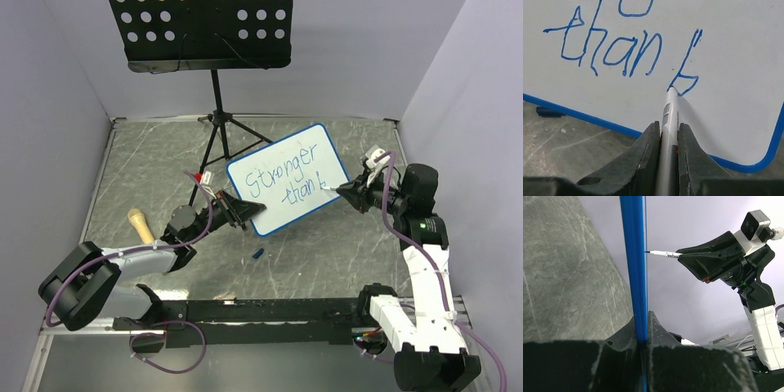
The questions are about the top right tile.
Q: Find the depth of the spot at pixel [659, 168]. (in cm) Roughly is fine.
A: Around 11 cm.
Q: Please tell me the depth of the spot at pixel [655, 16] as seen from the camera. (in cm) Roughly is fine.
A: It's about 21 cm away.
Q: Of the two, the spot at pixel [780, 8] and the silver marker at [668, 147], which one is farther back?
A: The spot at pixel [780, 8] is the farther one.
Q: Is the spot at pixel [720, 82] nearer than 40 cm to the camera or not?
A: Yes
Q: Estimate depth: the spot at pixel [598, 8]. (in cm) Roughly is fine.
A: It's 22 cm away.
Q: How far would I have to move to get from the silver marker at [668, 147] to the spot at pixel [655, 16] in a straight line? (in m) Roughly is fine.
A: Around 0.12 m.
